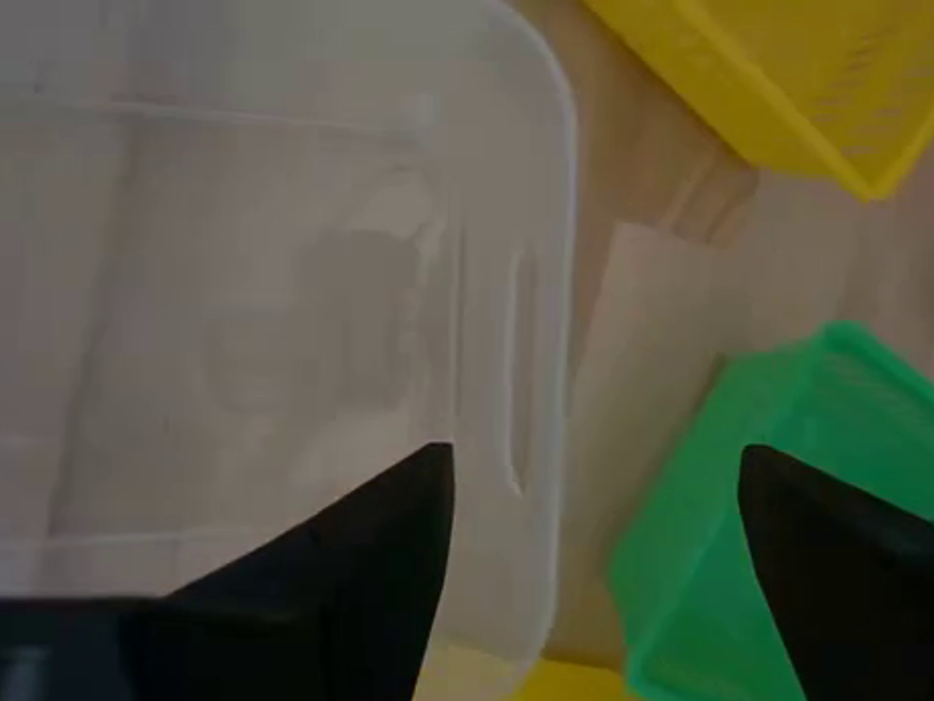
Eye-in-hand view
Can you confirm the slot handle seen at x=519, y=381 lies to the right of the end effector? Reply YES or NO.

NO

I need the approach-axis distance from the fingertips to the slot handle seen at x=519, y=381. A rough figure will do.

10 centimeters

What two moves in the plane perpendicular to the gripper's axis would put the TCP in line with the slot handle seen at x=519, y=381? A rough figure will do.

2 centimeters to the left / 2 centimeters down

